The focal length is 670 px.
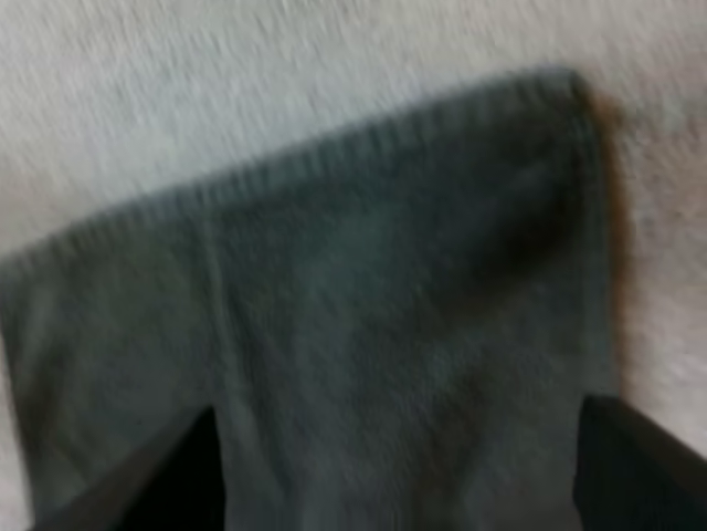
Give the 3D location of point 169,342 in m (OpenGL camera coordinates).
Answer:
(-0.082, -0.028, -0.288)

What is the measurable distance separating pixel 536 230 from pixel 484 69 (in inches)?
2.09

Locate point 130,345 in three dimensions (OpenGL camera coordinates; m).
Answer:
(-0.102, -0.031, -0.300)

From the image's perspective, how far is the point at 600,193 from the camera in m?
0.198

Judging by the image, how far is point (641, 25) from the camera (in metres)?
0.189

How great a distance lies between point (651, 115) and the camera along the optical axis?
0.190 metres

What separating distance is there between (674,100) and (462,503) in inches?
5.64

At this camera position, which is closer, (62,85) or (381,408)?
(381,408)

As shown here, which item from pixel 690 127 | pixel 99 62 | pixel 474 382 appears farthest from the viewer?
pixel 99 62

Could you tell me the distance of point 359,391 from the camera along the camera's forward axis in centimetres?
24.6

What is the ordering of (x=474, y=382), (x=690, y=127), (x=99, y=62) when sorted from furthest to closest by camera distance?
(x=99, y=62) > (x=474, y=382) > (x=690, y=127)

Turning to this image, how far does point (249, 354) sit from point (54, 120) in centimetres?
14.5

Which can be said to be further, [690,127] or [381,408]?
[381,408]

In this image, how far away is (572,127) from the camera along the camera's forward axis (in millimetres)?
200

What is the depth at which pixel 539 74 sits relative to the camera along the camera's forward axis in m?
0.203

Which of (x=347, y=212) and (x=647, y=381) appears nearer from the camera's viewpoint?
(x=647, y=381)

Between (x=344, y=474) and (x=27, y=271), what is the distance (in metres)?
0.189

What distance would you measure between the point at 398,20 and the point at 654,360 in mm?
133

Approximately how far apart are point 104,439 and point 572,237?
0.230m

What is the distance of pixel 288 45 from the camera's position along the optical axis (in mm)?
244

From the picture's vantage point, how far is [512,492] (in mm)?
222

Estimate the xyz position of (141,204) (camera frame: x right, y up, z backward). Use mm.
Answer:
(-93, 31, -287)

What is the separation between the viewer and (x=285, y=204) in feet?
0.827
